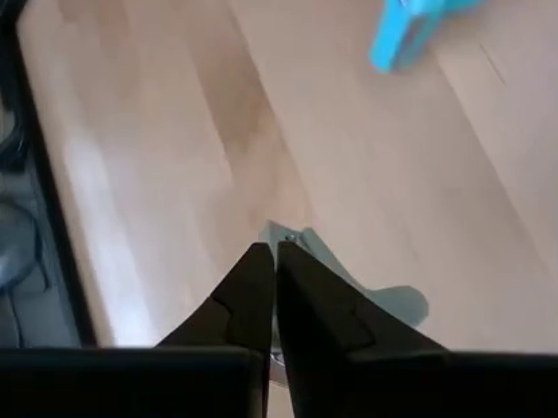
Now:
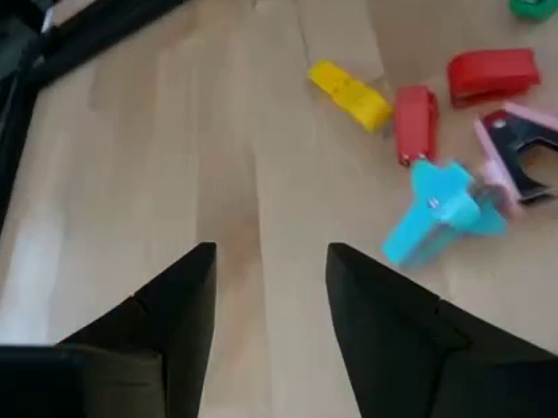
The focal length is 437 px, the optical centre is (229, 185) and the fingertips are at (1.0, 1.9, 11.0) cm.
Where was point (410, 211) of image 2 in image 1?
[385, 13]
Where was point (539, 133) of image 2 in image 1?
out of view
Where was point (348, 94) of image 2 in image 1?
out of view
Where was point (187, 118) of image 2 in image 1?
out of view
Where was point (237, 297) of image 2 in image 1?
[261, 150]
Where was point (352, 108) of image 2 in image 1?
out of view
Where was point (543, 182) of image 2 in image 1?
out of view
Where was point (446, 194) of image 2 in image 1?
out of view
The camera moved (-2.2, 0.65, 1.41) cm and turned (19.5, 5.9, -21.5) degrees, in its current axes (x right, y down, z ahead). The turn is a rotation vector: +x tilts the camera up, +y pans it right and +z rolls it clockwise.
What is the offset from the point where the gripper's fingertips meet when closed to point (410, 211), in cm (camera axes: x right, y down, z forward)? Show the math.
In image 1: (385, 13)
Lens distortion: small
Without the rotation = (385, 13) rotated by (-19.5, -5.9, 21.5) degrees = (351, 224)
Parallax in x = 351 - 410 = -59 px
Pixels from centre = 351 - 229 = 122 px
Depth = (focal length · move right - pixels from centre · move ahead) / parallax = (437 · (-2.2) - 122 · 1.41) / (-59) = (-961.4 - 172.02) / (-59) = -1133.42 / (-59) = 19.2 cm
Right of the camera = (x - centre x) · depth / focal length = (410 - 229) · 19.2 / 437 = 8.0 cm
Down from the camera = (y - centre y) · depth / focal length = (211 - 185) · 19.2 / 437 = 1.1 cm
From the fingertips = (right, down, depth) - fingertips = (8.0, 1.1, 19.2) - (1.0, 1.9, 11.0) = (7.0, -0.8, 8.2) cm
Is that point where the fingertips would close? no
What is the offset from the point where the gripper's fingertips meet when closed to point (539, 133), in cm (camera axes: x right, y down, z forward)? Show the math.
In image 1: out of view, so can't triangulate
Depth by eye ≈ 19.1 cm
Right of the camera ≈ 13.7 cm
Down from the camera ≈ -2.3 cm
From the fingertips = (right, down, depth) - fingertips = (13.7, -2.3, 19.1) - (1.0, 1.9, 11.0) = (12.7, -4.2, 8.1) cm
Is that point where the fingertips would close? no
